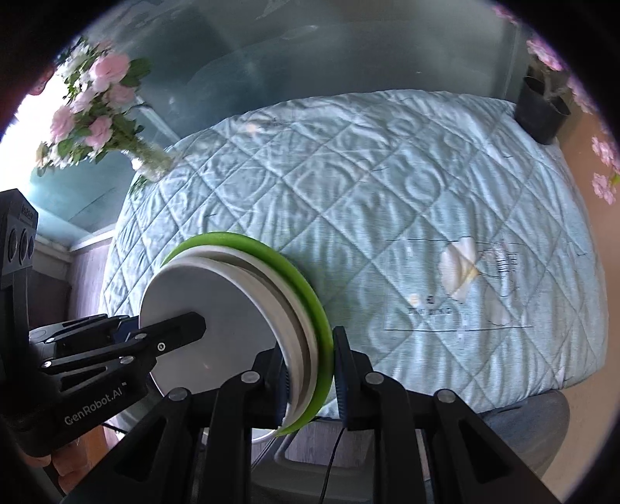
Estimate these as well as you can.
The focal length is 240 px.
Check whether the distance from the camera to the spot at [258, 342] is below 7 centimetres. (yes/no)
No
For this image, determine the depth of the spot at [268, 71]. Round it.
It's roughly 49 centimetres from the lens.
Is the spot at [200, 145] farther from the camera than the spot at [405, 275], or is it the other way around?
The spot at [200, 145] is more distant.
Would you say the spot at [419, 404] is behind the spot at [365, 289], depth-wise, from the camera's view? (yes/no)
No
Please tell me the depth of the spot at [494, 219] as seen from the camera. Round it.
Roughly 27 centimetres from the viewpoint.
